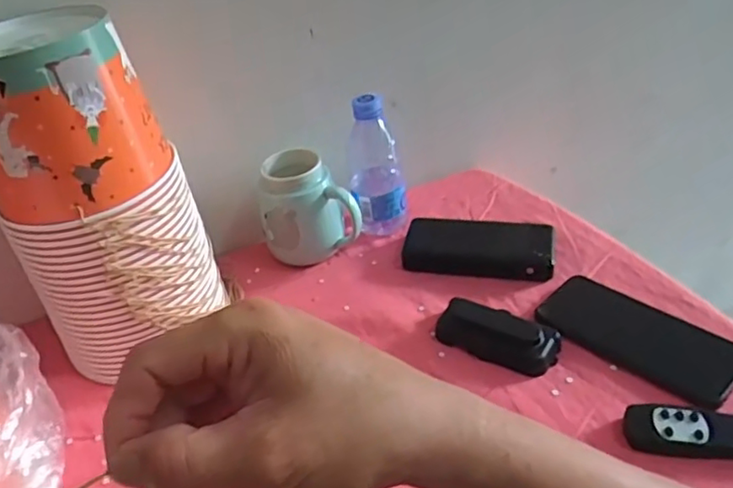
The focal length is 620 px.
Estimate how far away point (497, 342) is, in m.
0.555
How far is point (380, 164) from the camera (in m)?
0.679
